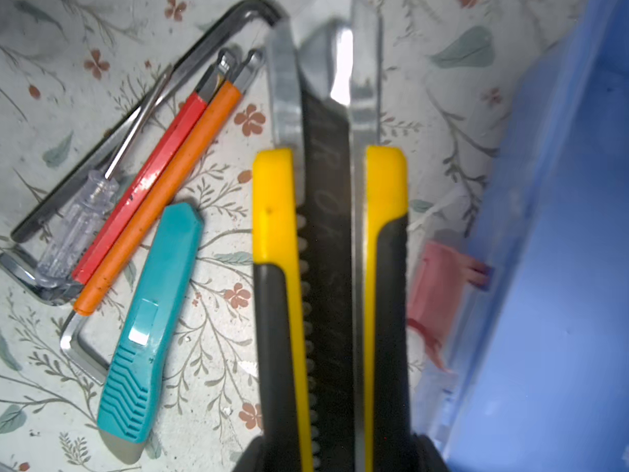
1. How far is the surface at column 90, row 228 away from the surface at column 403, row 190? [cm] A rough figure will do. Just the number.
21
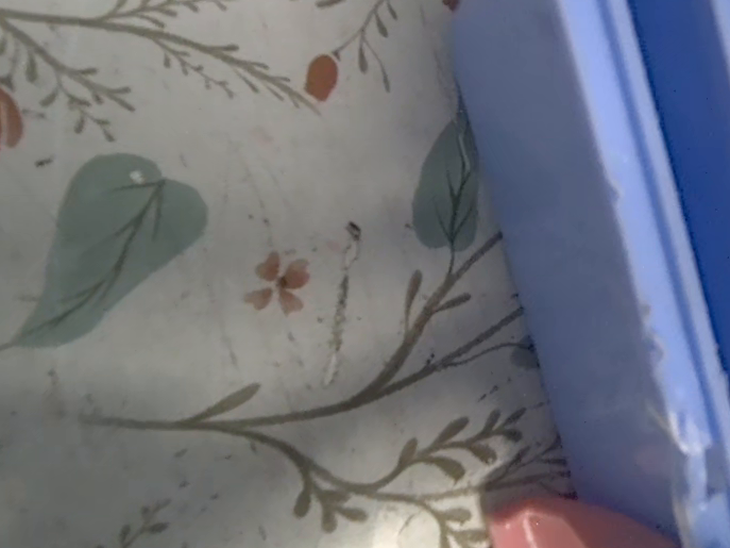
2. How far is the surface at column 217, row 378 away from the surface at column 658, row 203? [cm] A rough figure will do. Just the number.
9
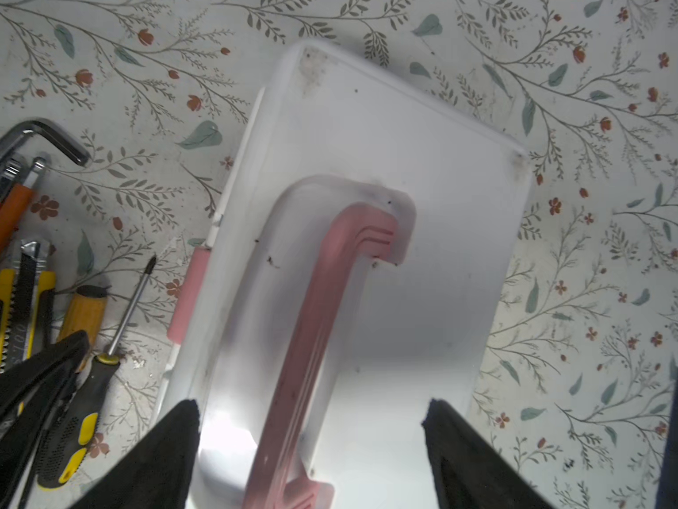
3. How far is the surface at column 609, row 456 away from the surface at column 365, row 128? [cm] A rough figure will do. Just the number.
44
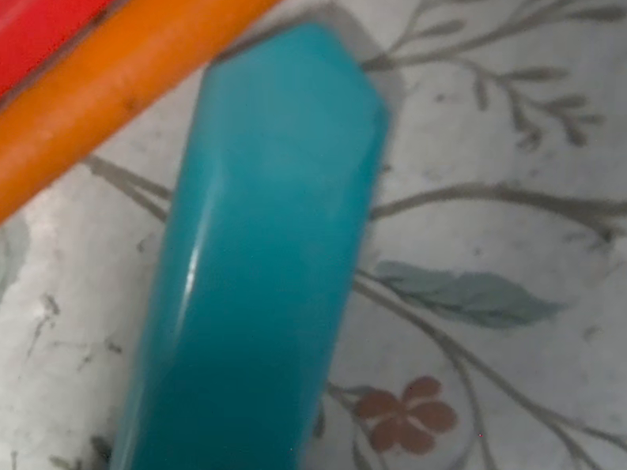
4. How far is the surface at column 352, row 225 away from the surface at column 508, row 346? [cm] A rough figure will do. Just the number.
4
